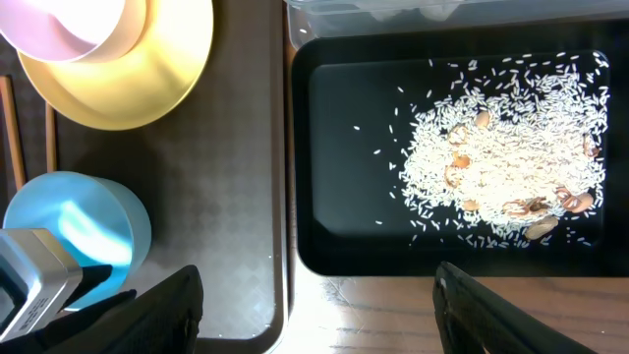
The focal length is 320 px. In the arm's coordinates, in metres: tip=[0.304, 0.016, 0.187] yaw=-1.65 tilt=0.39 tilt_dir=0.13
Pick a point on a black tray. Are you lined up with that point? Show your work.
Black tray: pixel (350, 70)
Spot straight below the gripper: (331, 204)
Offset right in the picture ≈ 0.017 m
Offset up in the picture ≈ 0.119 m
Picture right, in the arm's axes = (cos(yaw), sin(yaw)) = (cos(-1.65), sin(-1.65)) = (-0.079, -0.997)
Picture up, in the arm's axes = (-sin(yaw), cos(yaw)) = (0.997, -0.079)
Move = offset right * picture right + offset up * picture up = 0.017 * (-0.079, -0.997) + 0.119 * (0.997, -0.079) = (0.117, -0.026) m
New position = tip + move = (0.304, 0.016) + (0.117, -0.026) = (0.421, -0.010) m
Distance to move = sqrt(0.117^2 + (-0.026)^2) = 0.120 m
Lined up (within 0.02 m)? 0.120 >= 0.02, so no
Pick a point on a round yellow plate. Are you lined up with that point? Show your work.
Round yellow plate: pixel (114, 94)
Spot straight below the gripper: (331, 204)
Offset right in the picture ≈ -0.204 m
Offset up in the picture ≈ 0.100 m
Picture right, in the arm's axes = (cos(yaw), sin(yaw)) = (cos(-1.65), sin(-1.65)) = (-0.079, -0.997)
Picture up, in the arm's axes = (-sin(yaw), cos(yaw)) = (0.997, -0.079)
Move = offset right * picture right + offset up * picture up = -0.204 * (-0.079, -0.997) + 0.100 * (0.997, -0.079) = (0.116, 0.195) m
New position = tip + move = (0.304, 0.016) + (0.116, 0.195) = (0.420, 0.211) m
Distance to move = sqrt(0.116^2 + 0.195^2) = 0.227 m
Lined up (within 0.02 m)? 0.227 >= 0.02, so no
